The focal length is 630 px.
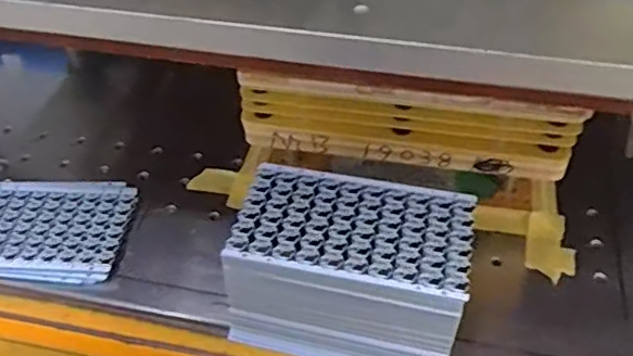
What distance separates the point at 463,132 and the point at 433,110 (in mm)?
26

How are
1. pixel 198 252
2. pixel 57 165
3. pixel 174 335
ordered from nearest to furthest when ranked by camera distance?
pixel 174 335 → pixel 198 252 → pixel 57 165

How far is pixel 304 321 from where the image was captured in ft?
1.061

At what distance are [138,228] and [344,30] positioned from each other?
0.206 metres

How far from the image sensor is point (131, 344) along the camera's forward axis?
34.8 cm

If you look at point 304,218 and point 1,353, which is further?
point 1,353

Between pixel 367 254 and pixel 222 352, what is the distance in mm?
106

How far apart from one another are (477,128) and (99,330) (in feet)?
0.806

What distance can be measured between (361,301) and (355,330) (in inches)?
1.11

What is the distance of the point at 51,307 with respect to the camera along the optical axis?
360 mm

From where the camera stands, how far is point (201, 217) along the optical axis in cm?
41.1

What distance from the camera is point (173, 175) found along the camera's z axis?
17.34 inches

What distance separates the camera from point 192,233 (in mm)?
401

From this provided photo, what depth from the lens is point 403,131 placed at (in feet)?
1.252

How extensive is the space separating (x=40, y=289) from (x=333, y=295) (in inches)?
7.27

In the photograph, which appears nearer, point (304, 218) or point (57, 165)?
point (304, 218)

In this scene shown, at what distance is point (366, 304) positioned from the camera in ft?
0.975

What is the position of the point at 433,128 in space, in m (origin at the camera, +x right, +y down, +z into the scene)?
(0.070, -0.029, 0.373)

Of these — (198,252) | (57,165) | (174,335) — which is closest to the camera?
(174,335)

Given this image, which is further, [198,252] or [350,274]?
[198,252]

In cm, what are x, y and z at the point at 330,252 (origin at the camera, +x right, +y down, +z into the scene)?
(0.7, 3.5, 29.6)

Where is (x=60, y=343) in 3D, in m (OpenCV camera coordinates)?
(-0.145, 0.094, 0.353)

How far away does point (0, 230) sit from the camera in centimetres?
39.2
